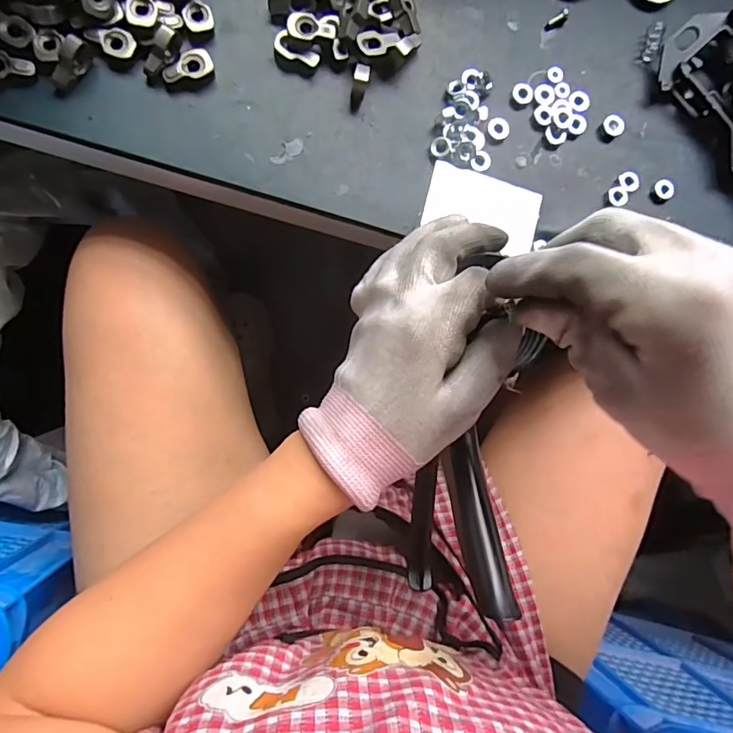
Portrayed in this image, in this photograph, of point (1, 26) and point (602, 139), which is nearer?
point (1, 26)

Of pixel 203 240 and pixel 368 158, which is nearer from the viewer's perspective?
pixel 368 158

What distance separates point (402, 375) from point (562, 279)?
3.15 inches

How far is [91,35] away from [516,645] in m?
0.49

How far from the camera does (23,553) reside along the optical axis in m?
0.45

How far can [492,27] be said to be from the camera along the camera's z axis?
1.108ft

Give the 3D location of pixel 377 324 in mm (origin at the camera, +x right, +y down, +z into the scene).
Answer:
(5, -21, 242)

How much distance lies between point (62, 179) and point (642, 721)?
2.215 feet

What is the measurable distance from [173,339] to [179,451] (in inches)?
3.15

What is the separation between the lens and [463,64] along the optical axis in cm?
33.1

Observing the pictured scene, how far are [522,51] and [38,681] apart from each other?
0.47 metres

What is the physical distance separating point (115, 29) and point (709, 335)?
1.113 ft

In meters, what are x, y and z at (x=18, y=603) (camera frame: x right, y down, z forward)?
(-0.256, 0.174, 0.366)

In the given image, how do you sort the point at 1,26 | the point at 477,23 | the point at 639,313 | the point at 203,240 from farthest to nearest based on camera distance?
the point at 203,240 > the point at 477,23 > the point at 1,26 > the point at 639,313

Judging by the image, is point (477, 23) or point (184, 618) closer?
point (184, 618)

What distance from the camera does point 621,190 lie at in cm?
34.0

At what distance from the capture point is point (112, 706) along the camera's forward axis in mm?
242

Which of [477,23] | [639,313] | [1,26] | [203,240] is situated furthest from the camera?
[203,240]

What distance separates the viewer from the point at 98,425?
1.115 ft

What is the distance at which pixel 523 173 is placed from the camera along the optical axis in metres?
0.33

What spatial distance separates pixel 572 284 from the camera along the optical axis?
181 millimetres

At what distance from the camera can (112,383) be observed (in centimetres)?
33.3

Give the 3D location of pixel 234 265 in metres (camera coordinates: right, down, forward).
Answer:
(-0.193, -0.147, 0.725)
